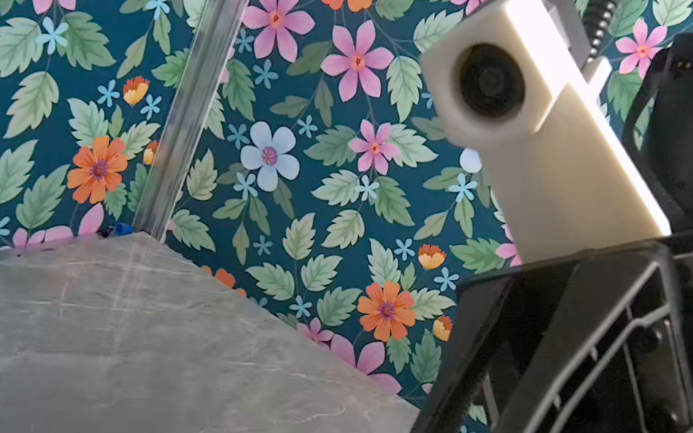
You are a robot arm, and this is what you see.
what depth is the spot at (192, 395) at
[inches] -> 19.4 inches.
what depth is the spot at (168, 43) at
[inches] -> 27.3 inches.
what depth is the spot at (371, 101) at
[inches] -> 27.2 inches.
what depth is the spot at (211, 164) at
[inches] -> 30.6 inches.
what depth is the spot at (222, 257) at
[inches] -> 31.1 inches.
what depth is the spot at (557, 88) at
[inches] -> 5.2 inches.
